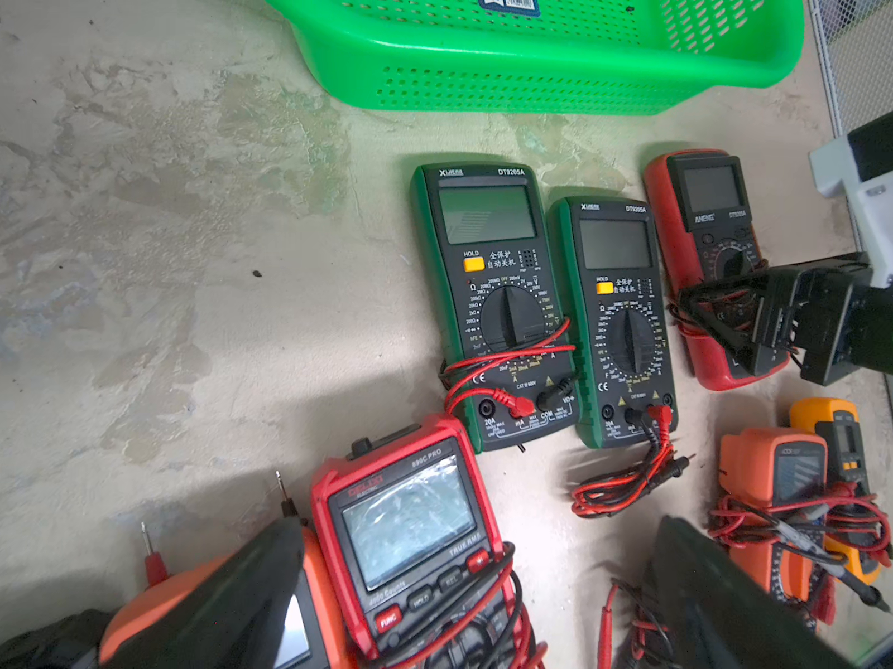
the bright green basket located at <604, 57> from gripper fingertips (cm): 22.8
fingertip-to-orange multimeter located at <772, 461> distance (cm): 27.8
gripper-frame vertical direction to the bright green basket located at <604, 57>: up
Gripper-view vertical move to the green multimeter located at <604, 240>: up
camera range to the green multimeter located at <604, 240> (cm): 26.8
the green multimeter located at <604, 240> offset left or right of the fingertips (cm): right 8.6
